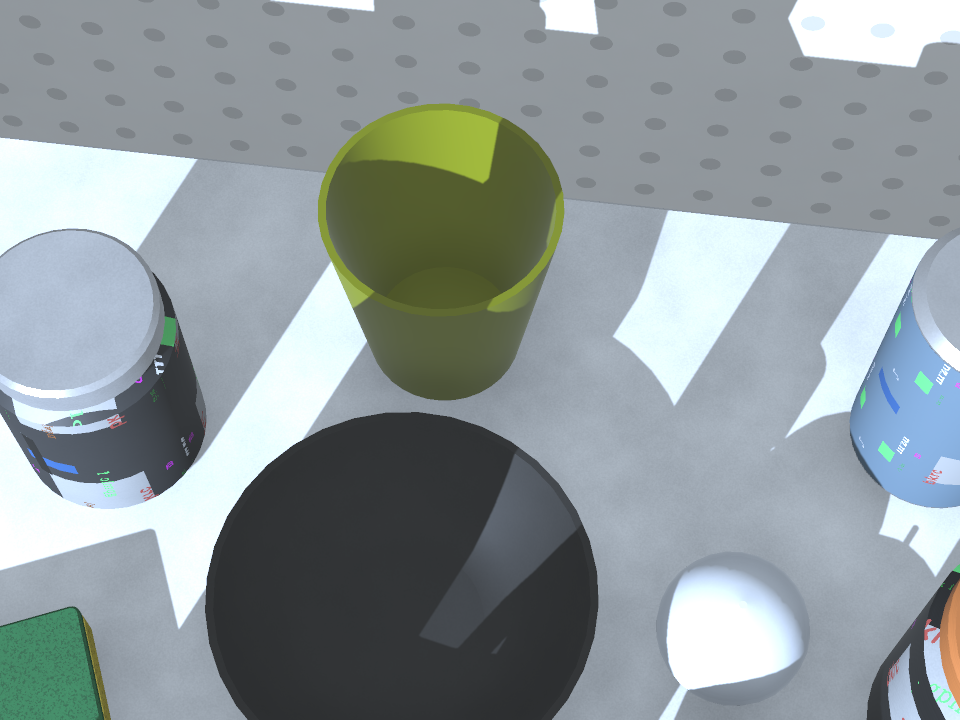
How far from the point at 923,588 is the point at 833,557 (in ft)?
0.120

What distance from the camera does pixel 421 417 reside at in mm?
679

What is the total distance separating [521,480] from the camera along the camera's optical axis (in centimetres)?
67.7

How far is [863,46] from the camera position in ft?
2.914

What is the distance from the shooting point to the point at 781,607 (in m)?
0.634

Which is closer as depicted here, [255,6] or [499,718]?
[499,718]

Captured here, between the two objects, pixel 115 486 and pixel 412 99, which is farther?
pixel 412 99

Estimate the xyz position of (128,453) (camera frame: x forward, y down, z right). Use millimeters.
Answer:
(658, 35, -131)

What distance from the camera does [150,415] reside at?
646mm

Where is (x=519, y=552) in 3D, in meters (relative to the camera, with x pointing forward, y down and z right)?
(0.684, 0.075, 0.015)

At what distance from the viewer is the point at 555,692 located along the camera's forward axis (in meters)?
0.638

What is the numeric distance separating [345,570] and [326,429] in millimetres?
58

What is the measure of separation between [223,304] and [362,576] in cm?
13.7

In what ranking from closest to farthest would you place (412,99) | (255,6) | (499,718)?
1. (499,718)
2. (255,6)
3. (412,99)

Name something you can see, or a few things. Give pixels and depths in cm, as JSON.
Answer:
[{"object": "ball", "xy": [733, 628], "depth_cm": 62.8}, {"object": "bowl", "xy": [402, 579], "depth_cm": 68.9}]

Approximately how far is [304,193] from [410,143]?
104mm

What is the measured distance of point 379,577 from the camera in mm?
689

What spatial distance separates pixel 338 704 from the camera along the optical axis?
0.665 metres
